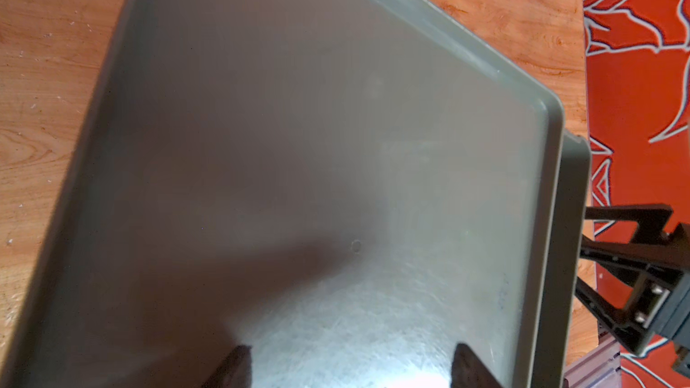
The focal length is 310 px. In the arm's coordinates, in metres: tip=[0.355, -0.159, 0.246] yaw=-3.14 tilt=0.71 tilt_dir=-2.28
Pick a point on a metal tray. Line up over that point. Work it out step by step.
Metal tray: at (308, 191)
Where the gripper would land: (324, 336)
Gap right in the image ~ -0.007 m
Gap up in the image ~ 0.051 m
Image right, in the arm's axes = (cos(yaw), sin(yaw)) = (cos(-3.14), sin(-3.14)) = (-1.000, -0.002)
Image up, in the arm's axes = (-sin(yaw), cos(yaw)) = (0.002, -1.000)
Move = gap right * image right + gap up * image up = -0.007 * (-1.000, -0.002) + 0.051 * (0.002, -1.000) = (0.007, -0.051) m
New position = tip + move = (0.355, -0.159) + (0.007, -0.051) = (0.362, -0.210) m
Distance to move = sqrt(0.007**2 + (-0.051)**2) = 0.051 m
Lined up already (within 0.02 m)? 0.051 >= 0.02, so no
